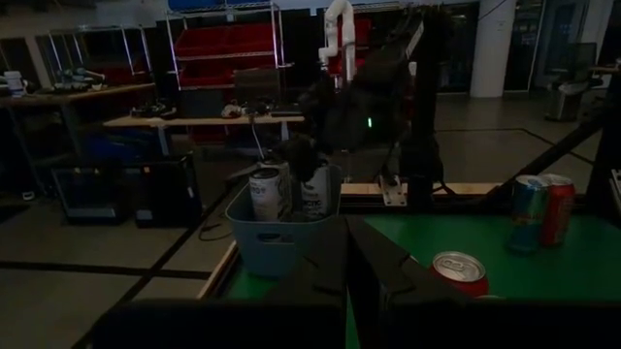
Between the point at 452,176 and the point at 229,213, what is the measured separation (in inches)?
113.33

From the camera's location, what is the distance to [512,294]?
0.470 metres

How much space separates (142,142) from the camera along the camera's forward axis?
9.431 feet

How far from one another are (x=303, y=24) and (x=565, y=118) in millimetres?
4243

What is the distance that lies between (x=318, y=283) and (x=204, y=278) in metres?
1.982

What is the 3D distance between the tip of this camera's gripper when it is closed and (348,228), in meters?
0.017

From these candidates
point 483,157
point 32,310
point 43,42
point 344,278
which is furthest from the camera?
point 43,42

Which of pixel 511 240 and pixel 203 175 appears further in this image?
pixel 203 175

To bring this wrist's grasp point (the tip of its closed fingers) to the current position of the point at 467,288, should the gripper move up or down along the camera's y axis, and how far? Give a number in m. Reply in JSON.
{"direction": "down", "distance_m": 0.097}

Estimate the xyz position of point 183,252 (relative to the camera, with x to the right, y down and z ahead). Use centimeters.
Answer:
(-86.9, 50.8, 211.3)

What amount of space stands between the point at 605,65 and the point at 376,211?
18.032ft

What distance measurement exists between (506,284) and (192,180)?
2.334 m

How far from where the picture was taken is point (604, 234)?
598 mm

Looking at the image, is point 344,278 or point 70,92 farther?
point 70,92

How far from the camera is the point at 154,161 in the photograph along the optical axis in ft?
7.742

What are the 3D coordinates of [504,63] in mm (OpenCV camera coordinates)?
(3120, -1857, 5070)

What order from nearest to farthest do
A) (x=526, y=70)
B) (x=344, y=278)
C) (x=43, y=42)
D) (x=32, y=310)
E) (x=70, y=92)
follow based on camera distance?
(x=344, y=278), (x=32, y=310), (x=70, y=92), (x=43, y=42), (x=526, y=70)

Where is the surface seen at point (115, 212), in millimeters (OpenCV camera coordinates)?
(-1599, 288, 2534)

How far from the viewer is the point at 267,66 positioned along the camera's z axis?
358.3cm

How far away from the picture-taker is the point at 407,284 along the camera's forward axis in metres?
0.061

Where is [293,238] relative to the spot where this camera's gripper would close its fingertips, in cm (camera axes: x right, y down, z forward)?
(-4.0, 7.6, 37.8)

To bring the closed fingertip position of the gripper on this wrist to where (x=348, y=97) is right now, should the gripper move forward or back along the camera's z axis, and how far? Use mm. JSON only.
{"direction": "forward", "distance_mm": 293}

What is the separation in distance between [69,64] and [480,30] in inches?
241.86

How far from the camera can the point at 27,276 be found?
6.436ft

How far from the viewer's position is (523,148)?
11.957 ft

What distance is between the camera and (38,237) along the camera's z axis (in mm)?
2414
